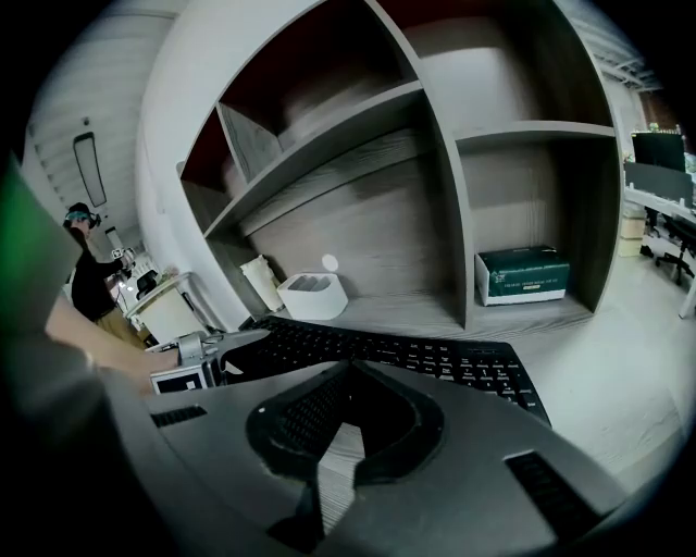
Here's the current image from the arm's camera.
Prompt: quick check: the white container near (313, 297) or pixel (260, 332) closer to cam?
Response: pixel (260, 332)

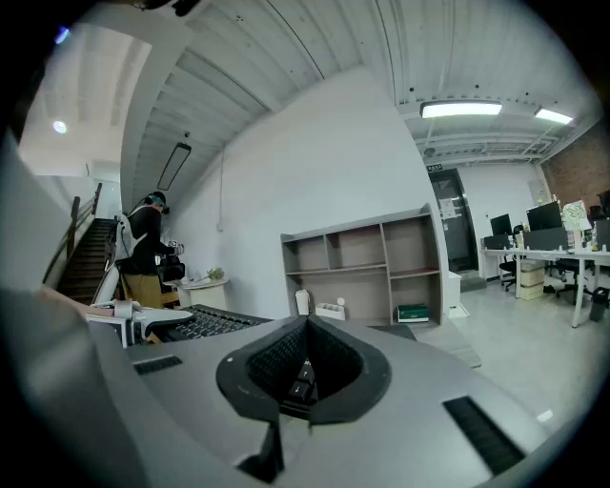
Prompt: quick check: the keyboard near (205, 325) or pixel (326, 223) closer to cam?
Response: keyboard near (205, 325)

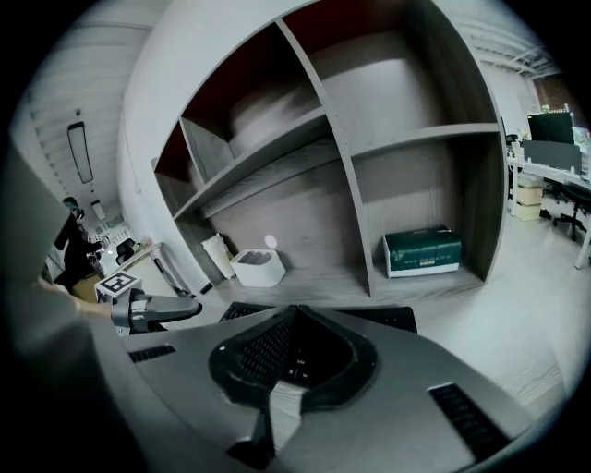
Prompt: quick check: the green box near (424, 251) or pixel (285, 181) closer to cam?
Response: green box near (424, 251)

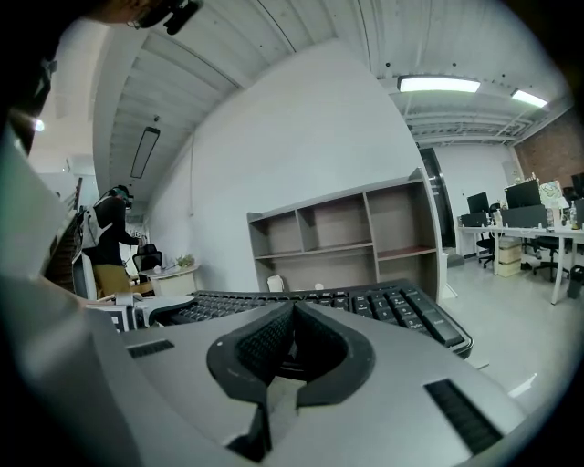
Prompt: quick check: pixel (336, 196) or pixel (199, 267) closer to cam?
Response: pixel (336, 196)

